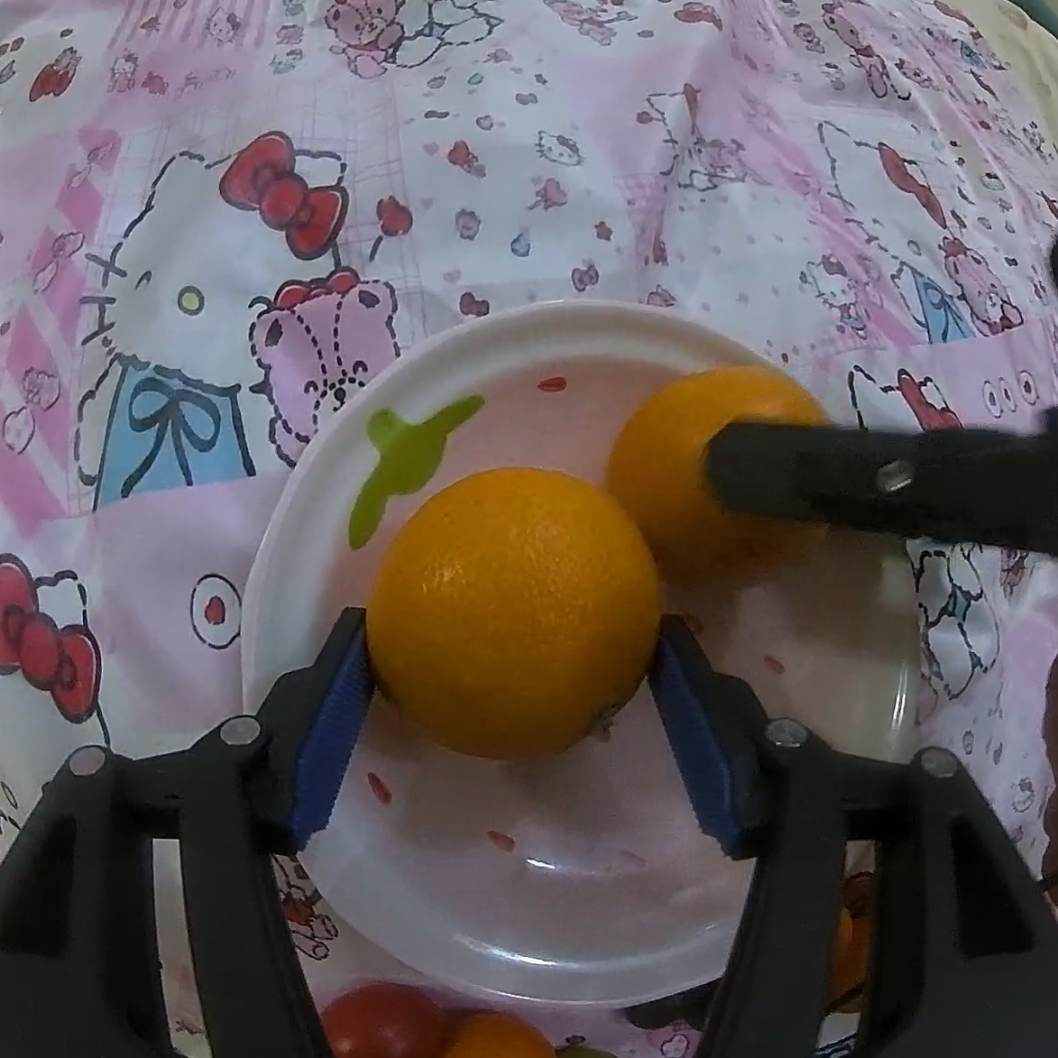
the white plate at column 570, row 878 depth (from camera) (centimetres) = 12.5
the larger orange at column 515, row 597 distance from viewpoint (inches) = 3.6
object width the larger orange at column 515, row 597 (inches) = 2.1
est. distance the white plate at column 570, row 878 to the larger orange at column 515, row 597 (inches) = 3.9
